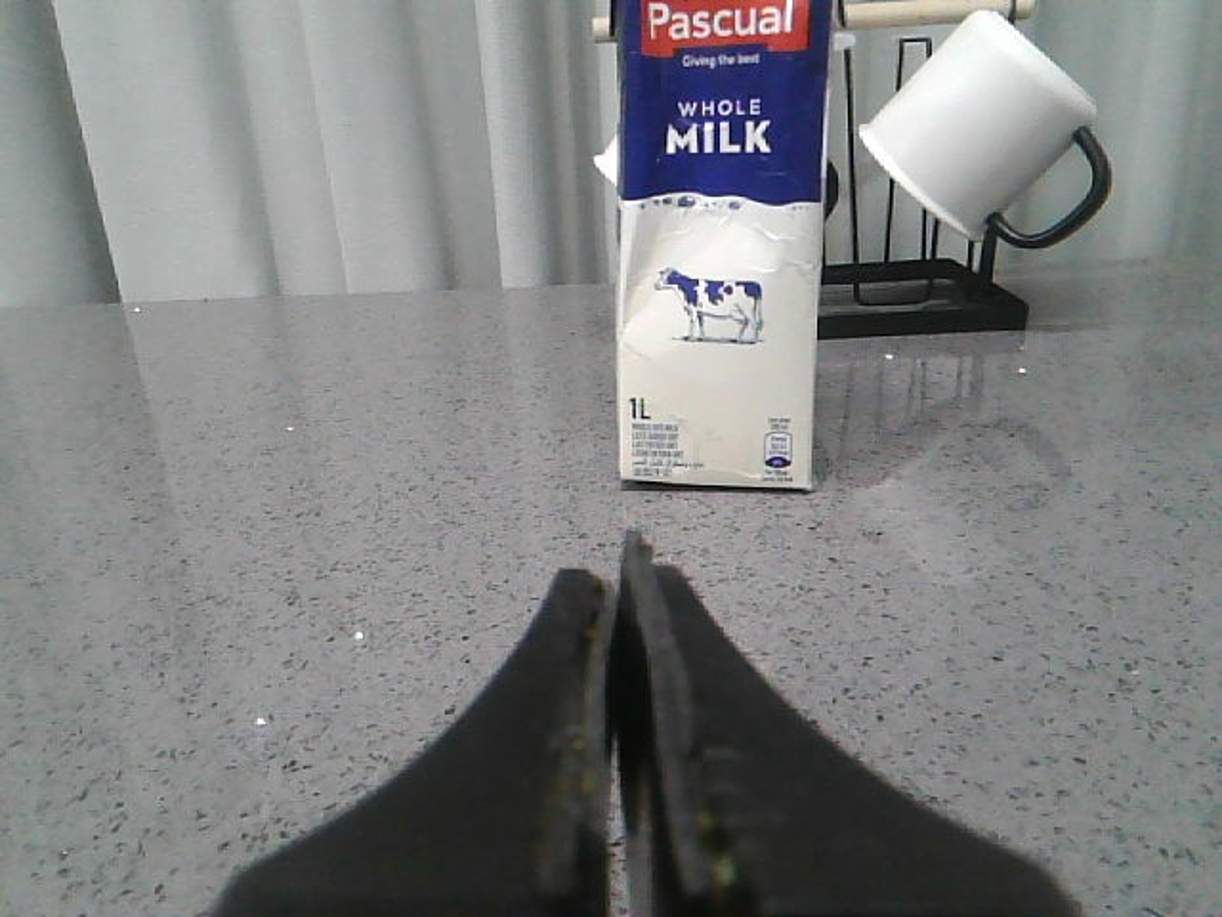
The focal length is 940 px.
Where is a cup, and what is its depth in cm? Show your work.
Pixel: (990, 113)
Endpoints: (920, 68), (1083, 224)
Apparent size = √((1083 - 920)² + (224 - 68)²) = 226 px
Physical size ≈ 11.7 cm
Distance from the camera = focal length × physical size / apparent size = 940 × 11.7 / 226 = 48.7 cm
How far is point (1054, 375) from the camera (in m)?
0.47
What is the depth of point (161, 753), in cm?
24.5
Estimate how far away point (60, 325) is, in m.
0.66
